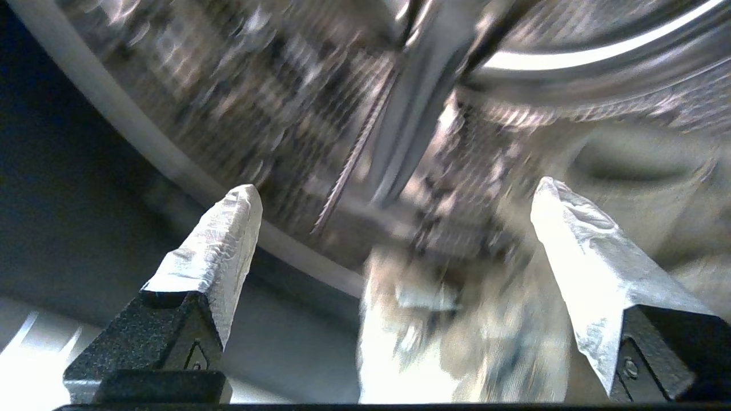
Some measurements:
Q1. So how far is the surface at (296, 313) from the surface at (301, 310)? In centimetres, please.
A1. Approximately 0.4 cm.

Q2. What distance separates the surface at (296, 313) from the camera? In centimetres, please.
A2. 27.5 cm from the camera.

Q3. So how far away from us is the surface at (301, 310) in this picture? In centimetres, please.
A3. Around 27.7 cm.

